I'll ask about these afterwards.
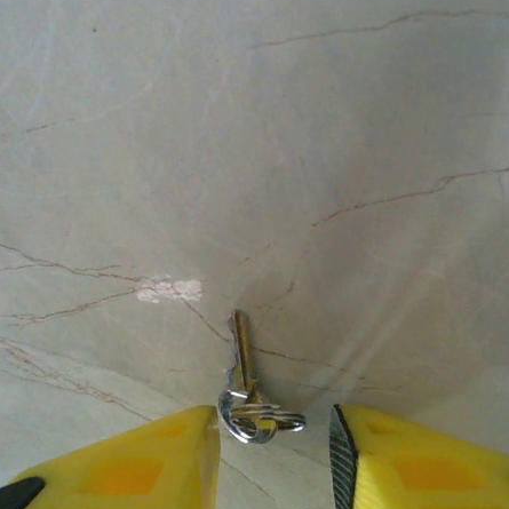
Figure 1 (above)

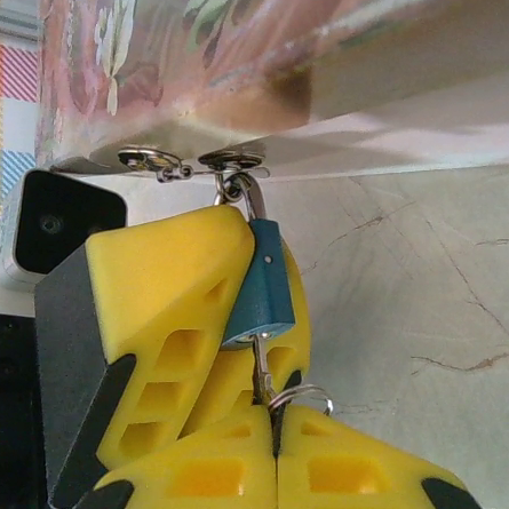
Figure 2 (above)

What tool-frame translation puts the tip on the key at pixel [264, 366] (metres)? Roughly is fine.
0.00 m to the left, 0.01 m up, 0.01 m forward
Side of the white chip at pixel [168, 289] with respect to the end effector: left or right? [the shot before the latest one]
Left
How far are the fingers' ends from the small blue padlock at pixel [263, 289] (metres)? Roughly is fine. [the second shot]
0.03 m
